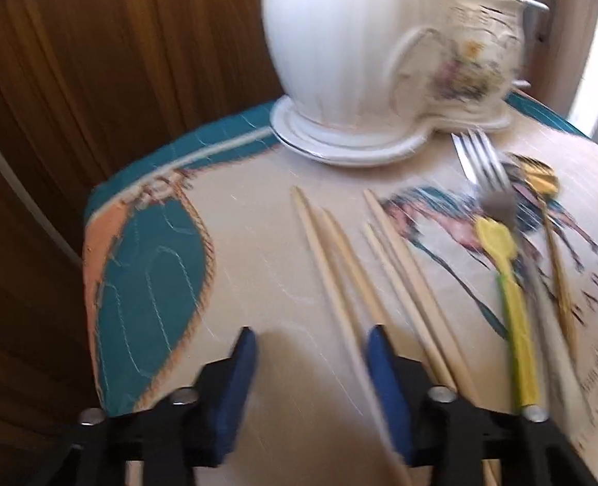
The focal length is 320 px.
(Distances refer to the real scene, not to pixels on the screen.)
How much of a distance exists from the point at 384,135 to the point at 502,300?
0.107 metres

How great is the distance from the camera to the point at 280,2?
11.3 cm

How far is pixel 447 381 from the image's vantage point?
10.9cm

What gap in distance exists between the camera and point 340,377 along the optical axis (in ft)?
0.382

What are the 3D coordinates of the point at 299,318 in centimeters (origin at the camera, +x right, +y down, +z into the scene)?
(0.0, 3.2, 13.4)

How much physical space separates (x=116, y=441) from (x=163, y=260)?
0.106 metres

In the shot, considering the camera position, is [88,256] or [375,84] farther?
[88,256]

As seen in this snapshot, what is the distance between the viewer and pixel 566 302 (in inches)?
4.72

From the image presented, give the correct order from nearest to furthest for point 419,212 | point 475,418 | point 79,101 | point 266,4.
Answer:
point 475,418
point 266,4
point 419,212
point 79,101

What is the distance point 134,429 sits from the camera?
0.065 metres

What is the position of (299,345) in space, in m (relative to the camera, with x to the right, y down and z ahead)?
(0.000, 0.042, 0.126)

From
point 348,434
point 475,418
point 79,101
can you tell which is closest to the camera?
point 475,418

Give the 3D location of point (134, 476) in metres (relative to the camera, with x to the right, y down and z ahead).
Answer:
(-0.068, 0.093, 0.090)

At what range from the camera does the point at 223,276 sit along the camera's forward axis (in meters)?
0.148

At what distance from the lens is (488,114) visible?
0.590 ft

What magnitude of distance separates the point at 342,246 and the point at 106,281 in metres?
0.128

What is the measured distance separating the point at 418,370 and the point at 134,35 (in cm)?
43.3

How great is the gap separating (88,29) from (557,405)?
0.521 m

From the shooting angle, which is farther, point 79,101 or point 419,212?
point 79,101

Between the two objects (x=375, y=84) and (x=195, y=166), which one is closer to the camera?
(x=375, y=84)

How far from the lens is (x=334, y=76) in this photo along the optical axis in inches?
5.21

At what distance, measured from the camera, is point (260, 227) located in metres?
0.165

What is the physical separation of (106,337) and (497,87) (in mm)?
266
